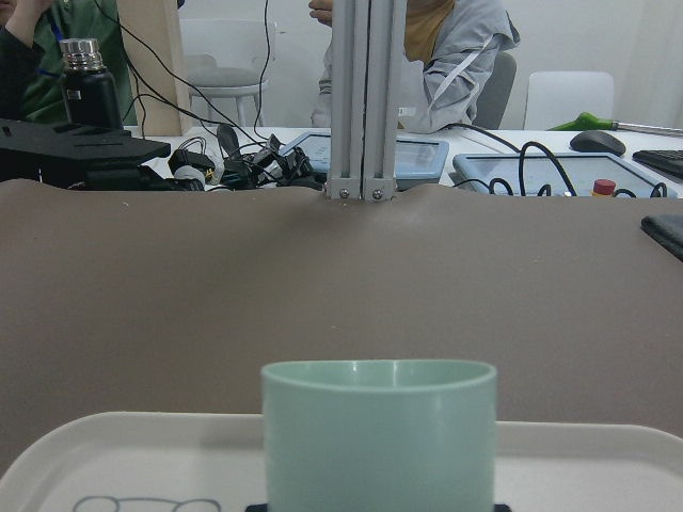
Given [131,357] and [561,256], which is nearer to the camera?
[131,357]

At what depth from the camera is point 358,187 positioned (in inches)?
19.14

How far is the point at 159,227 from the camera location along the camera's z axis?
437mm

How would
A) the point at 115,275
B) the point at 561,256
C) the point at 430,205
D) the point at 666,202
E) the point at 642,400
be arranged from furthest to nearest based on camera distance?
the point at 666,202 > the point at 430,205 > the point at 561,256 > the point at 115,275 > the point at 642,400

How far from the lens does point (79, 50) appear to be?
0.671m

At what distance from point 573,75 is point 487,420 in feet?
5.954

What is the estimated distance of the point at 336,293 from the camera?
348 mm

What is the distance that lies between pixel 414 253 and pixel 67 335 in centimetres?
25.3

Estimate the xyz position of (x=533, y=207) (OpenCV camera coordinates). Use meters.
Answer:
(0.190, -0.051, 0.494)

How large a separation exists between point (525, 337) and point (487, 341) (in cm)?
2.5

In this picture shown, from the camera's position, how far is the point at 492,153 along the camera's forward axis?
3.198ft

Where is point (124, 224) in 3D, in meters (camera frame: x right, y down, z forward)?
(-0.194, -0.031, 0.442)

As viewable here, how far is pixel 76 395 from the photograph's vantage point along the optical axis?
259 millimetres

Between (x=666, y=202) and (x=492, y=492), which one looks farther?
(x=666, y=202)

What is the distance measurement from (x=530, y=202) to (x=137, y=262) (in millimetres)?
376

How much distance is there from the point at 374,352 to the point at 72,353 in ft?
0.576

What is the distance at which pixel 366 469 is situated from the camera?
0.398 ft

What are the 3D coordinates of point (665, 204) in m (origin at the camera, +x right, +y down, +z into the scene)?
(0.330, -0.056, 0.505)

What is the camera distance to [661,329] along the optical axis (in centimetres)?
31.9

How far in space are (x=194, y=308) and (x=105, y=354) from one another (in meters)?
0.062

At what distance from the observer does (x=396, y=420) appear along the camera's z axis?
0.123m

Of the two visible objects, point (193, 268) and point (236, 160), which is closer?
point (193, 268)

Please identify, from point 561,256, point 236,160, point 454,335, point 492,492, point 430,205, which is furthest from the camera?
point 236,160
